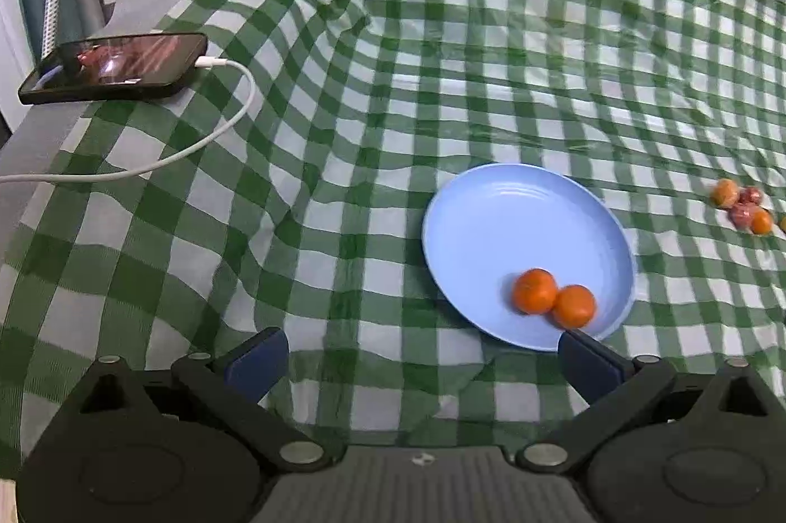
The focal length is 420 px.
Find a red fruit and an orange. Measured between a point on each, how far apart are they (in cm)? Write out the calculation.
Red fruit: pixel (749, 194), depth ~ 46.1 cm
Orange: pixel (536, 287), depth ~ 32.4 cm
Gap in the image plane ~ 38.8 cm
Depth gap = 46.1 - 32.4 = 13.7 cm
Distance = sqrt(gap in the image plane**2 + depth gap**2) = sqrt(38.8**2 + 13.7**2) = 41.1 cm
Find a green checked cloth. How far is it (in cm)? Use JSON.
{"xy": [622, 26], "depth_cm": 54.5}
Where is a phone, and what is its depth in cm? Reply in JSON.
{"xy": [123, 66], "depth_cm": 22.4}
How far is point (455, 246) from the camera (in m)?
0.365
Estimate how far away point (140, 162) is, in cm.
21.0
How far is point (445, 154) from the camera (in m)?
0.448
